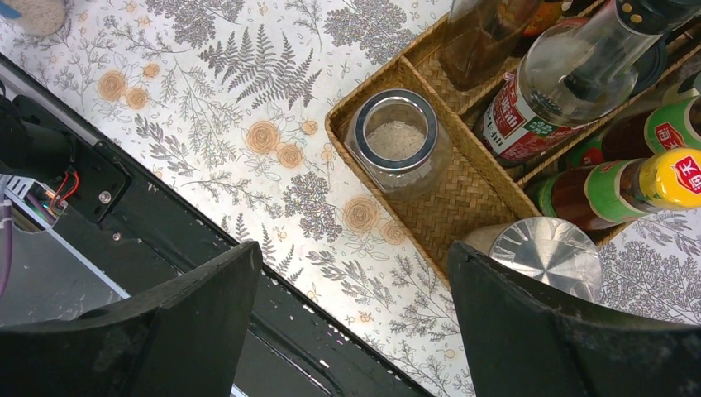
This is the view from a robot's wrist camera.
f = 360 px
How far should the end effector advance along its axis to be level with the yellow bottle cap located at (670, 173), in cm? 4.8 cm.
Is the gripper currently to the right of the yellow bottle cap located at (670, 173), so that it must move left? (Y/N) N.
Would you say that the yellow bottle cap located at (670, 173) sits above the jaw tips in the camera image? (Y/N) Y.
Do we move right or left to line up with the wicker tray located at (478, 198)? Right.
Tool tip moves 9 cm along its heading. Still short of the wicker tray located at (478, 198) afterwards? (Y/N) Y.
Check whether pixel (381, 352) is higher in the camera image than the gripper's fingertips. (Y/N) N.
